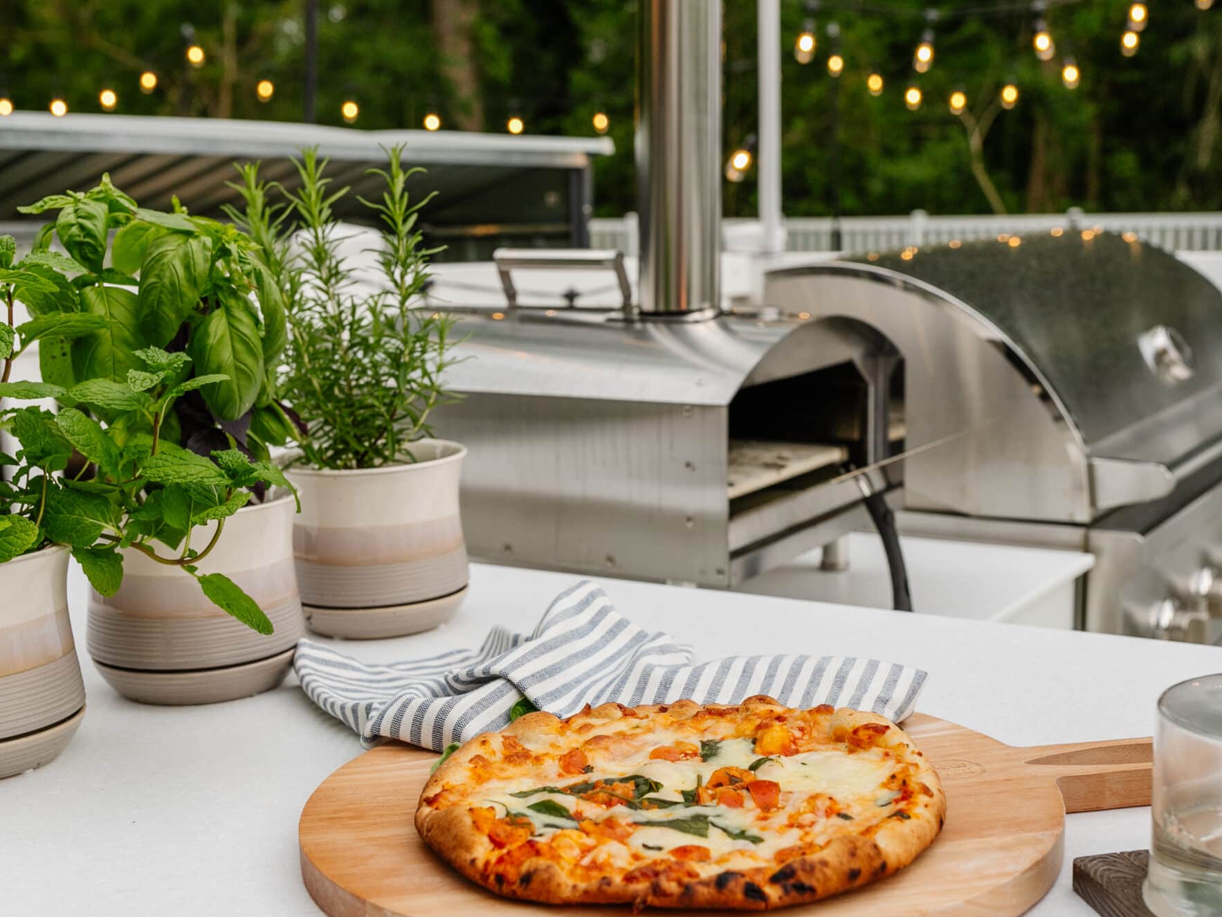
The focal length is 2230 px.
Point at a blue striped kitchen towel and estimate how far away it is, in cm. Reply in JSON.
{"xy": [576, 676], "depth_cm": 135.6}
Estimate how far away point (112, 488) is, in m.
1.275
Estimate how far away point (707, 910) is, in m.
1.044
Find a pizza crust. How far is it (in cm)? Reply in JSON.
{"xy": [661, 871], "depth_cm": 103.7}
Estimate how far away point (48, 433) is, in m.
1.235
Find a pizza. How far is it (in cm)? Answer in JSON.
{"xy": [683, 804], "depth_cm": 114.1}
